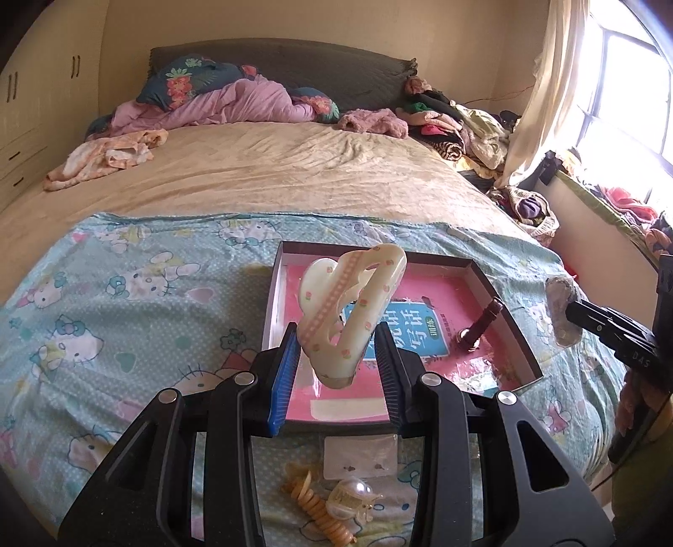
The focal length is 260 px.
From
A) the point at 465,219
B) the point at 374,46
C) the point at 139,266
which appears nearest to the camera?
the point at 139,266

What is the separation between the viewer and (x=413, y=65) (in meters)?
1.559

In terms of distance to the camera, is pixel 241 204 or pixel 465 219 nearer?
pixel 241 204

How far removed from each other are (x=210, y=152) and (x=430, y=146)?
1.343 meters

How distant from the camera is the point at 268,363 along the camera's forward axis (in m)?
0.089

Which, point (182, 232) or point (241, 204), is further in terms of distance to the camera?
point (241, 204)

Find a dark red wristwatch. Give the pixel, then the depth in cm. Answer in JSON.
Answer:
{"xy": [484, 324], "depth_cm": 24.8}

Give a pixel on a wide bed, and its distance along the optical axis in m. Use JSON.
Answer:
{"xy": [274, 185], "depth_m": 0.551}

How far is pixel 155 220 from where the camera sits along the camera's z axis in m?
0.374

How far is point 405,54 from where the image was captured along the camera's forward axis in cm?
159.8

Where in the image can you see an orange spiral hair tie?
(320, 513)

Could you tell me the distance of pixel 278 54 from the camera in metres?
1.395

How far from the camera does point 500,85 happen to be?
1.639 metres

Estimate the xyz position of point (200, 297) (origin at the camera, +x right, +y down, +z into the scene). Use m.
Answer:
(-0.155, 0.033, 0.268)

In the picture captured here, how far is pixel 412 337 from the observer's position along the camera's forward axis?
0.285m

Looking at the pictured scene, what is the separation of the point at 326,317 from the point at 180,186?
0.558m

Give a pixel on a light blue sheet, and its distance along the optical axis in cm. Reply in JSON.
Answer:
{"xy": [126, 295], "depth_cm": 24.3}

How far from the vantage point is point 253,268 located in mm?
332

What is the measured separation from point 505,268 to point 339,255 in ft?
1.175

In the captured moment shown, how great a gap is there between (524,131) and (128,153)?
7.363 feet

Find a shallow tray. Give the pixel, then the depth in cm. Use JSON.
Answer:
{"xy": [505, 320], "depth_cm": 29.6}

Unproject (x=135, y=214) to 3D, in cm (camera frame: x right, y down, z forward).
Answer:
(-38.9, -10.5, 38.5)
